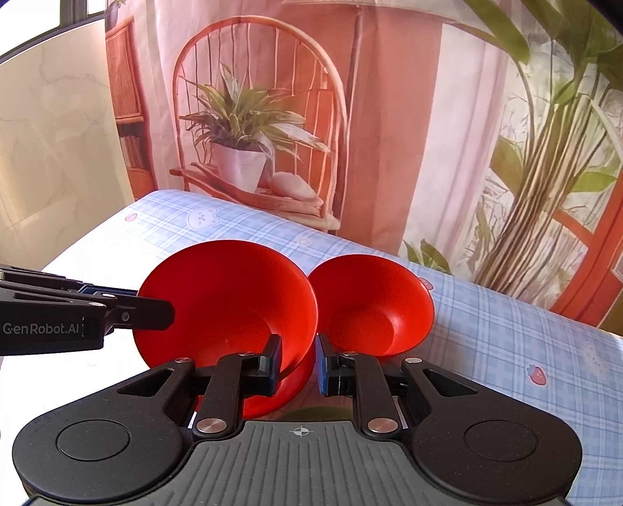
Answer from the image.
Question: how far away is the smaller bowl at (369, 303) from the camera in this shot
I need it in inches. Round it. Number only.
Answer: 11

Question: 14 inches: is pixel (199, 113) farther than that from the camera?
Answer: Yes

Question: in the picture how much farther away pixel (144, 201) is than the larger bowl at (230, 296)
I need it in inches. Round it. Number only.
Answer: 11

